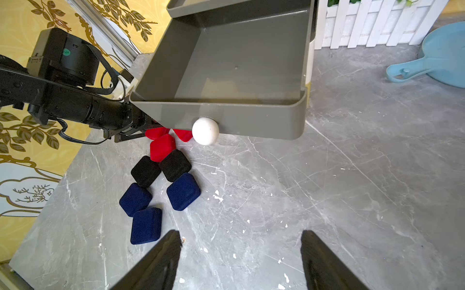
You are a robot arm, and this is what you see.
Width across the red box located at column 163, row 144, please. [centimetres] A rough figure will do. Digits only. -> 7
Need depth of the red box located at column 163, row 144 from the camera. [centimetres] A rough figure will do. Digits only. -> 40
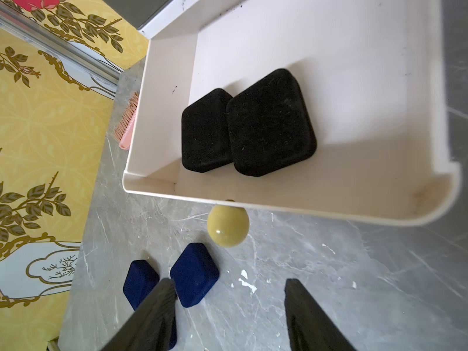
Width across the olive-yellow bottom knob, please. [centimetres] A rough figure will do. Digits only. -> 3
Need depth of the olive-yellow bottom knob from the camera. [centimetres] A rough figure will do. Digits only. -> 13
